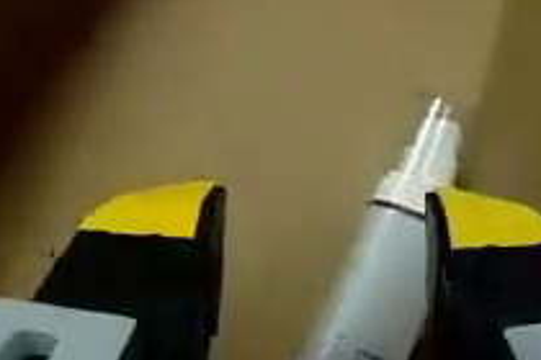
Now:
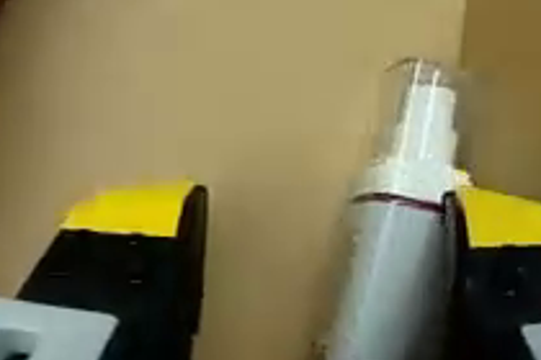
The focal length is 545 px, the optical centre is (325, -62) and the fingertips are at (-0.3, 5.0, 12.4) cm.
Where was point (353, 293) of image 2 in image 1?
[340, 284]
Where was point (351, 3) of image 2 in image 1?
[394, 48]
